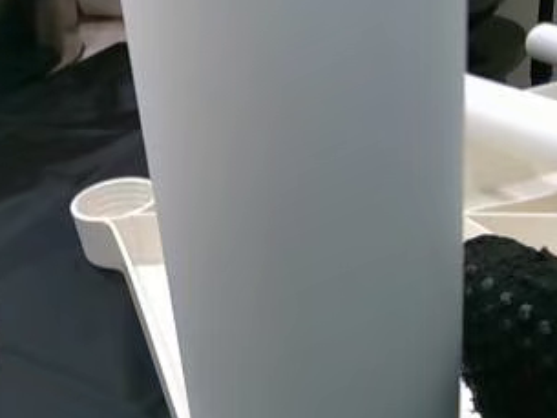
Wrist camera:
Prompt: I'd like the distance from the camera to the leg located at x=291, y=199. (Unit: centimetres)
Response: About 6.9 cm.

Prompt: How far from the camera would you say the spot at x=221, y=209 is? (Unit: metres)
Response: About 0.071 m.

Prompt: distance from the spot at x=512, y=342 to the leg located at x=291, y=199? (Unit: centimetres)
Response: About 3.2 cm.

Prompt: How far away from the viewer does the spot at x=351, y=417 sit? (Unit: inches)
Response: About 3.1 in.

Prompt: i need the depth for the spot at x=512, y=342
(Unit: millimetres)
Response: About 84 mm.

